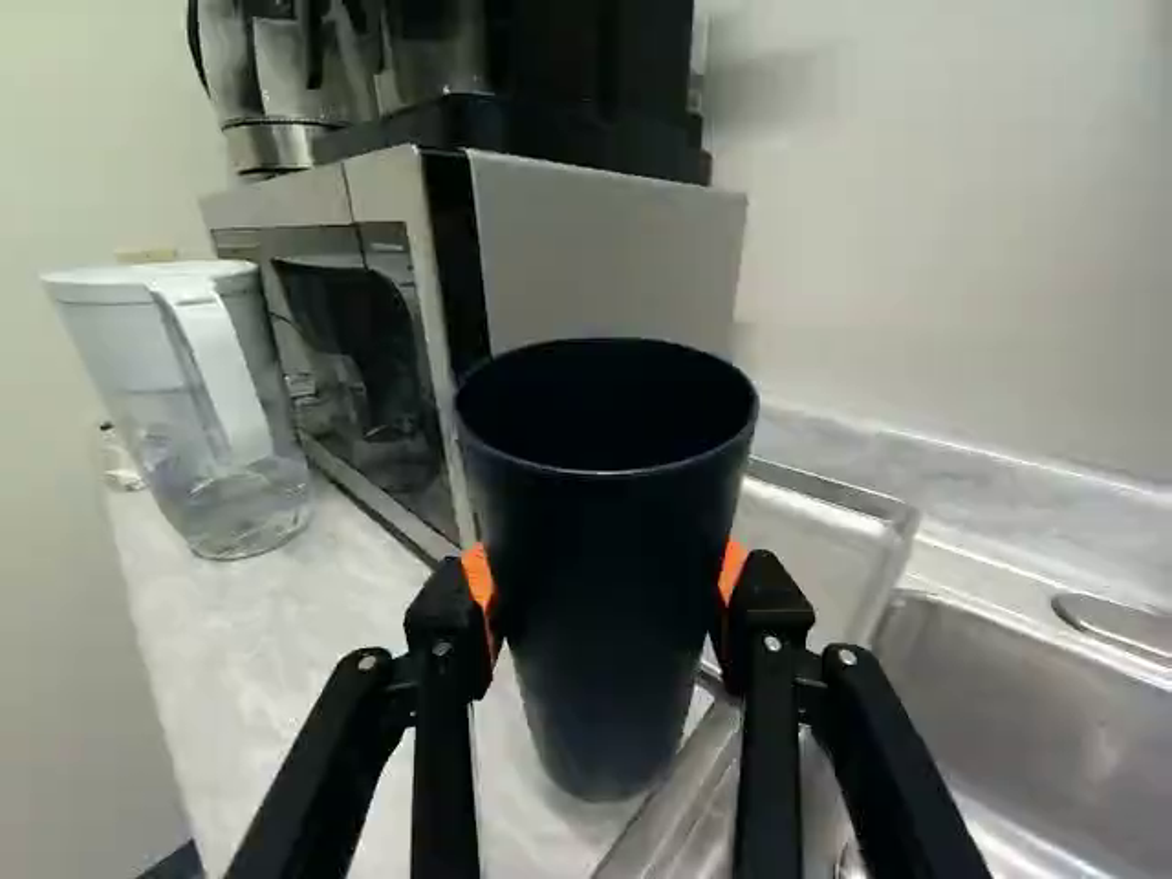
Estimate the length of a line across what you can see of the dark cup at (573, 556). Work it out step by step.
Physical size ≈ 14.9 cm
Endpoints: (534, 738), (621, 339)
Apparent size = √((621 - 534)² + (738 - 339)²) = 408 px
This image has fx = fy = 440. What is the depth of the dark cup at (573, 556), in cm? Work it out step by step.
Depth = focal length · physical size / apparent size = 440 · 14.9 / 408 = 16.1 cm
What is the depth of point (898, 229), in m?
0.439
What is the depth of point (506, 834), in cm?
22.9
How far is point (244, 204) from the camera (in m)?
0.396
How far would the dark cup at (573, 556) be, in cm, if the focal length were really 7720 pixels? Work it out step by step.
Depth = focal length · physical size / apparent size = 7720 · 14.9 / 408 = 281.9 cm
